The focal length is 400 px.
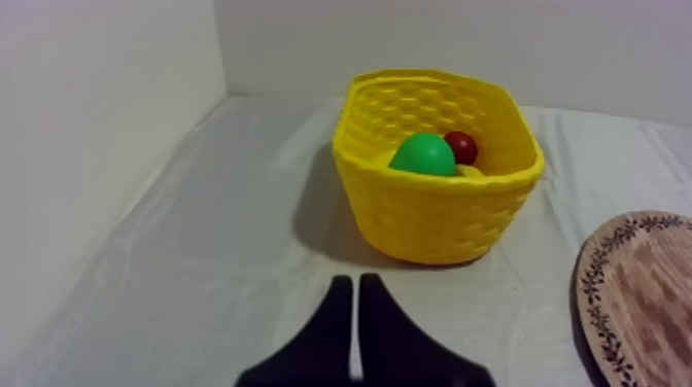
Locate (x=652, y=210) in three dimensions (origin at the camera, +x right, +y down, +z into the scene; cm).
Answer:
(37.0, 1.6, 37.5)

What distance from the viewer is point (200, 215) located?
46.4cm

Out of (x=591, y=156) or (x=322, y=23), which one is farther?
(x=322, y=23)

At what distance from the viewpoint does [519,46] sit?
59.7cm

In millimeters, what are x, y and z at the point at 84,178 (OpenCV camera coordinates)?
(-310, -22, 400)

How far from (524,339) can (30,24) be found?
55.2cm

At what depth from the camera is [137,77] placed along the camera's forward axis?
482mm

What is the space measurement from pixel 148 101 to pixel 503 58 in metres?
0.573

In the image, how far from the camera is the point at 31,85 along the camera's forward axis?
0.987 ft

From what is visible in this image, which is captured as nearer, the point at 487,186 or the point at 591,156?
the point at 487,186

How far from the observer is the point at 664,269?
0.306m

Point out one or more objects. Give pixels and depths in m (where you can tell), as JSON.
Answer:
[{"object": "small red fruit", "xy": [460, 145], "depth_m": 0.465}, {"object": "yellowish fruit", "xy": [465, 172]}, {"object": "basket", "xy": [438, 206], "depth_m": 0.328}, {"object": "green fruit", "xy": [422, 154], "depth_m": 0.409}]

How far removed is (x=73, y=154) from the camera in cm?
37.8

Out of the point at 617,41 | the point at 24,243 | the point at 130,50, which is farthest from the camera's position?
the point at 617,41

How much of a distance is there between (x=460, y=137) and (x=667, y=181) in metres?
0.317

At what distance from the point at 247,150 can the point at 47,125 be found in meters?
0.297

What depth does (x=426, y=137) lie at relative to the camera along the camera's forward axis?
42.7 centimetres

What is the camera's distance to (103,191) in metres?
0.434
